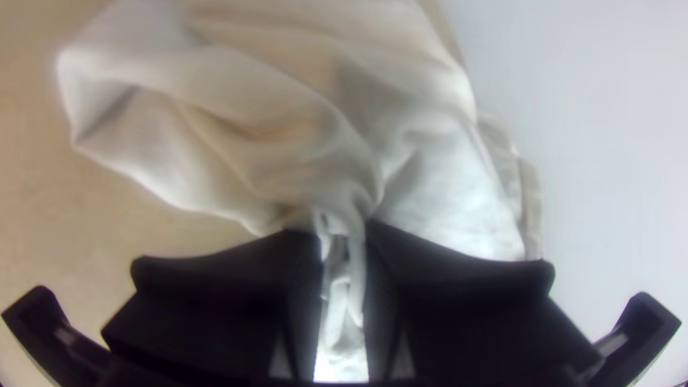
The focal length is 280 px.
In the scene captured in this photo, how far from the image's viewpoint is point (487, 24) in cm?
36.0

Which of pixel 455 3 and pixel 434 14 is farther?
pixel 455 3

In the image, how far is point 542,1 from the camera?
0.893ft

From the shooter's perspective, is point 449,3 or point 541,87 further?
point 449,3

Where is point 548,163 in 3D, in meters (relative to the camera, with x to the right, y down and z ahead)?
(0.346, -0.037, 0.375)

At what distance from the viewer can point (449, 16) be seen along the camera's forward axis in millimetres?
400

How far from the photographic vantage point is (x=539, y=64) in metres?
0.33

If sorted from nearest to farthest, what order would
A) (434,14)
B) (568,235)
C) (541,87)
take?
(434,14) < (541,87) < (568,235)

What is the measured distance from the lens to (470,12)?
0.37m

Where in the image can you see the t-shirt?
[279, 64]

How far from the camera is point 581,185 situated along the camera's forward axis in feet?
1.11

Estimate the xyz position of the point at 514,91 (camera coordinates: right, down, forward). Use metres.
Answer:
(0.288, -0.160, 0.377)

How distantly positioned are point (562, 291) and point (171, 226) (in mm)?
627

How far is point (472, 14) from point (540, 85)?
17.1 cm

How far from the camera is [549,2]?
0.27 m

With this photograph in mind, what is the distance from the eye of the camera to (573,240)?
14.63 inches

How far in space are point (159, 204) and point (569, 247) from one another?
576 mm
